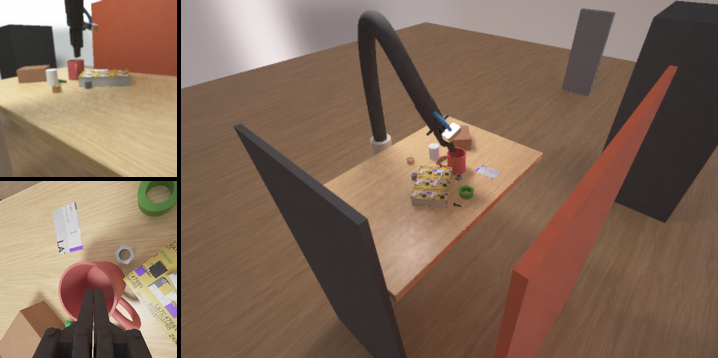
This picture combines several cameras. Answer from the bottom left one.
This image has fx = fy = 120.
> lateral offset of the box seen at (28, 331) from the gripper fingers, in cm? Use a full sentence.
Seen from the wrist camera, the box seen at (28, 331) is offset from the fingertips by 11.0 centimetres left.
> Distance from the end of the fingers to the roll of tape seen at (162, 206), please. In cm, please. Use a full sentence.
The distance separating the roll of tape seen at (162, 206) from the fingertips is 14.2 centimetres.
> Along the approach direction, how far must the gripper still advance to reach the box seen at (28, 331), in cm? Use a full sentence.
Along the gripper's pointing direction, the box seen at (28, 331) lies ahead of the fingertips by 5.8 centimetres.
